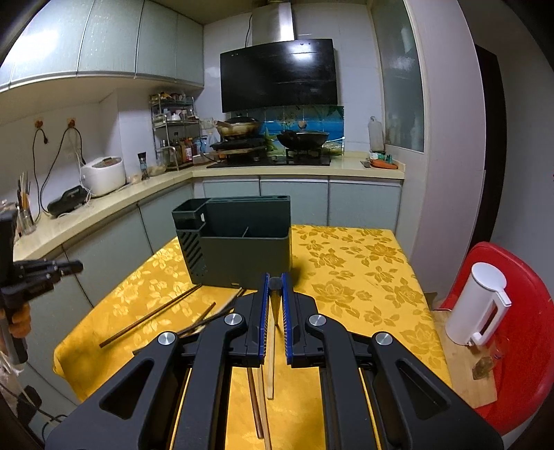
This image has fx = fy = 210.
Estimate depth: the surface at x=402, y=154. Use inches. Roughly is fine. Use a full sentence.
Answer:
In this image, the depth of the surface at x=402, y=154 is roughly 36 in.
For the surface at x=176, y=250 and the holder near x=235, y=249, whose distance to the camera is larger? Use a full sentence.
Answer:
Between the holder near x=235, y=249 and the surface at x=176, y=250, the one that lies farther from the camera is the surface at x=176, y=250.
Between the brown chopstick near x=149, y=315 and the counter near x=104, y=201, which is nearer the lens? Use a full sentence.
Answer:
Comparing how far the counter near x=104, y=201 and the brown chopstick near x=149, y=315 are from the camera, the nearer is the brown chopstick.
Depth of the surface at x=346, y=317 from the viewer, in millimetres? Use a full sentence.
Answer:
From the viewpoint of this photo, the surface at x=346, y=317 is 317 mm away.
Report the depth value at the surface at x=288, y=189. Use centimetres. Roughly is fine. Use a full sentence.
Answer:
The surface at x=288, y=189 is at a depth of 110 cm.
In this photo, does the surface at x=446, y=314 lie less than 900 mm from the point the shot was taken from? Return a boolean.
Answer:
true
